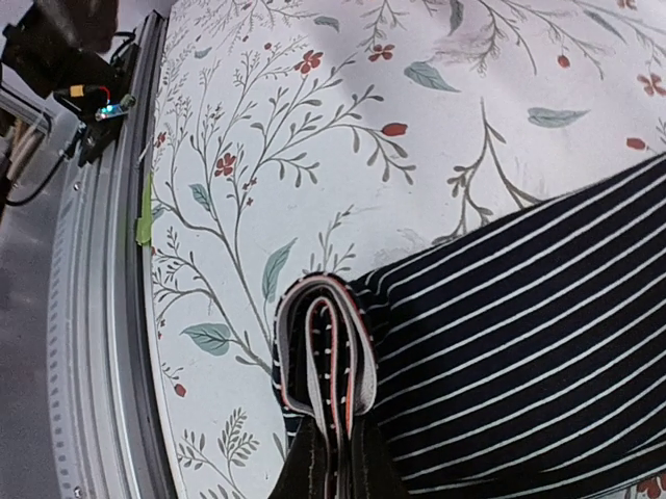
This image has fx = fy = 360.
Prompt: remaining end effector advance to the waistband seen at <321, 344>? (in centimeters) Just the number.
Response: 0.9

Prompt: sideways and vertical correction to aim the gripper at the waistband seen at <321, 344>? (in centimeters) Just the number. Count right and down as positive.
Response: (-0.5, -2.5)

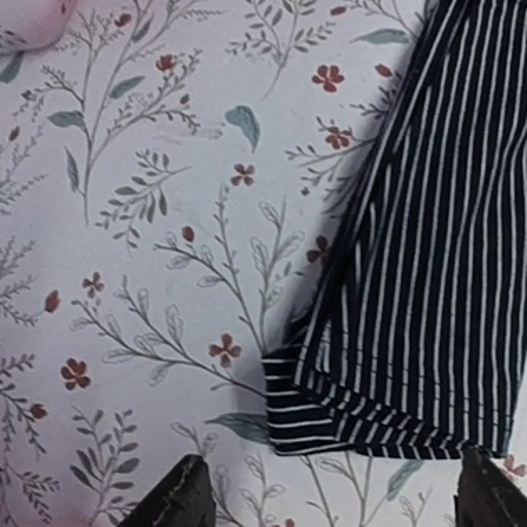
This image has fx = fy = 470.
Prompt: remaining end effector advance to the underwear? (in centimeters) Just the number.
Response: 11.5

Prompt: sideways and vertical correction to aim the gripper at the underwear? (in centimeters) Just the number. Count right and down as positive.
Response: (+4.8, -0.6)

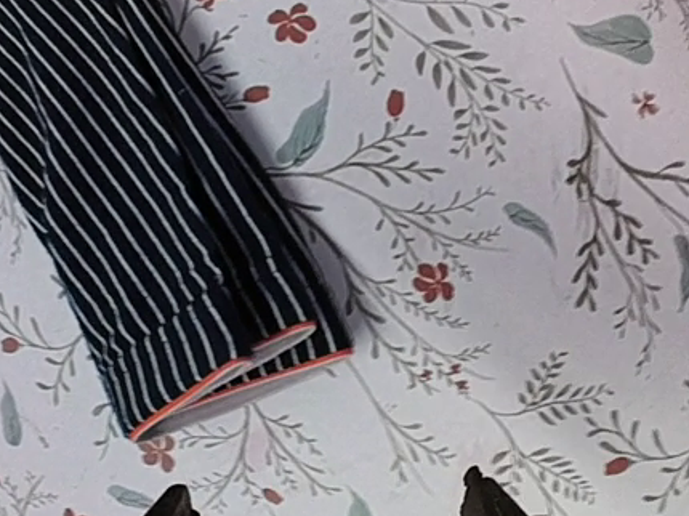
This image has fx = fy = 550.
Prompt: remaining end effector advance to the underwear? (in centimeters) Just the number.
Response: 10.7

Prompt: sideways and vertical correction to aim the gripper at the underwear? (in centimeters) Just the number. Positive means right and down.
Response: (-6.9, -3.6)

